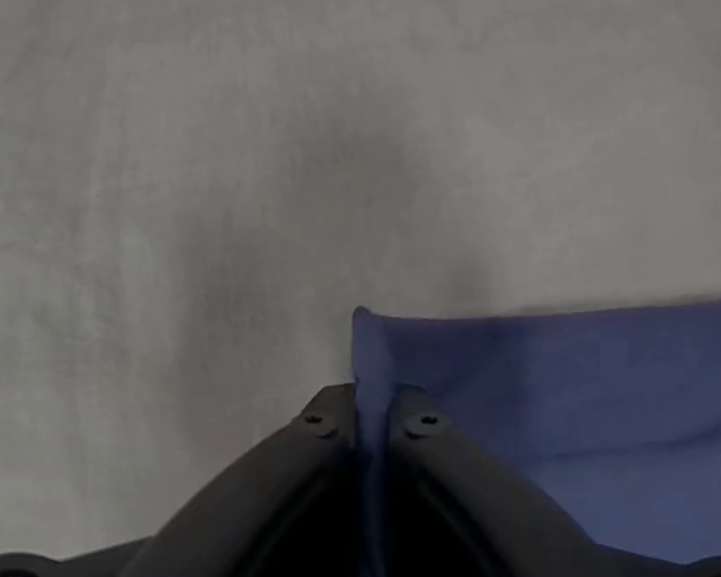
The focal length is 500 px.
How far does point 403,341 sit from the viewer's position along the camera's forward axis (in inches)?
5.47

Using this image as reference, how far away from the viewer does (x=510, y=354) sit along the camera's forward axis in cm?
13.5

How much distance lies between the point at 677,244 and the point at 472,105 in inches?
3.36

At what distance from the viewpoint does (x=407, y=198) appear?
155 millimetres

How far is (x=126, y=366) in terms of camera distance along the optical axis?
0.14m

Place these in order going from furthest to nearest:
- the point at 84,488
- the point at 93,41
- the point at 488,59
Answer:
the point at 93,41 > the point at 488,59 > the point at 84,488

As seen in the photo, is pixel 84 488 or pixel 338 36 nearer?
pixel 84 488

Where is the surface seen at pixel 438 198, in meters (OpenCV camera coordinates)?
(0.025, -0.028, 0.154)

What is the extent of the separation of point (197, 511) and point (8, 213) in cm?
15.9

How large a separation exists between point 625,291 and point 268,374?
0.11 meters

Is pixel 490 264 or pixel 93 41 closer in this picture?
pixel 490 264

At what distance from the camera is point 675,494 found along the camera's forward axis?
0.391 ft

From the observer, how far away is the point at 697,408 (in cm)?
12.6

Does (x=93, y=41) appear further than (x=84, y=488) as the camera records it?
Yes

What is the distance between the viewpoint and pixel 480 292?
0.14 metres

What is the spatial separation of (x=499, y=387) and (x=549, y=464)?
0.085 ft

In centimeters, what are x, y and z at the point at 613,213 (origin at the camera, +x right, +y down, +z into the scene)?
(8.1, -2.1, 14.8)

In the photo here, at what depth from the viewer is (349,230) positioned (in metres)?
0.15

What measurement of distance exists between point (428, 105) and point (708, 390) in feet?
0.43

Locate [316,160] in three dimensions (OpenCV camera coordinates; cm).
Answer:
(-1.5, -4.2, 16.2)

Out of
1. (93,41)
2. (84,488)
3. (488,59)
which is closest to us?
(84,488)

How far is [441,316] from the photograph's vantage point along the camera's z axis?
144 millimetres

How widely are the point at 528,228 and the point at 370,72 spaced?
0.08 meters
